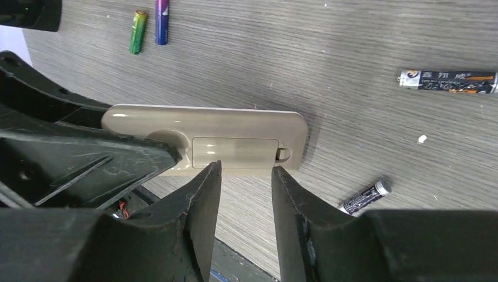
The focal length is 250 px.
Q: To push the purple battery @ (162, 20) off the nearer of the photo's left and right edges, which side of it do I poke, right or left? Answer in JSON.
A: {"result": "right"}
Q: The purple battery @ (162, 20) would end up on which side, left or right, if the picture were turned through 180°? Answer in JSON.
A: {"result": "right"}
